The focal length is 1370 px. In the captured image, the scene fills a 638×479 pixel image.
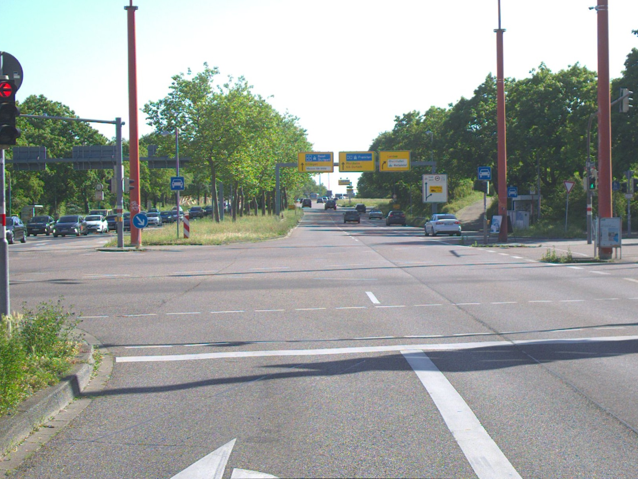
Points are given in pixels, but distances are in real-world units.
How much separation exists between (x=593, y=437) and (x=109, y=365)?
557 cm

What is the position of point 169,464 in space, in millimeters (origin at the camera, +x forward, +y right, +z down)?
(8299, -905, 1355)

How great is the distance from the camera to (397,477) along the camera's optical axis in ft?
26.0

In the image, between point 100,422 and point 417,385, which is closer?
point 100,422

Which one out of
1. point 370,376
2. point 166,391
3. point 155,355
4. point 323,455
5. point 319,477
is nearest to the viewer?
point 319,477

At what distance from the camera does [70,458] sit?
8.48 meters

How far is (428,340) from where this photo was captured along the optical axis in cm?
1632

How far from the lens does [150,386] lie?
11.9 metres

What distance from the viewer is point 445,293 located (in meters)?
25.4

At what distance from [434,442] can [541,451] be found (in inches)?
29.0

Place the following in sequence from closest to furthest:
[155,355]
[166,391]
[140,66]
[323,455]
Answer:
1. [323,455]
2. [166,391]
3. [155,355]
4. [140,66]

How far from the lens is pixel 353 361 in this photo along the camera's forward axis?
1417cm

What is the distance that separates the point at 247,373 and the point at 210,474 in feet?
16.2

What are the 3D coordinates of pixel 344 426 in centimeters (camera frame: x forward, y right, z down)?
(986, 18, 134)

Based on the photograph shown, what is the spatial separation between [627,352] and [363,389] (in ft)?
13.9

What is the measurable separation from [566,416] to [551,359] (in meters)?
3.91

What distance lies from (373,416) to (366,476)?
2264 millimetres

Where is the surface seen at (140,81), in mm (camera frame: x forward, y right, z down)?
(58180, -7569, -6688)

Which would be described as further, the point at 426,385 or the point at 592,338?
the point at 592,338

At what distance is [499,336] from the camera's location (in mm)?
16846

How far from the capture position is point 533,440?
9.31 metres

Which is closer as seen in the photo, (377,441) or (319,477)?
(319,477)

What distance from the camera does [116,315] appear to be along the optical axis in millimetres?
20496
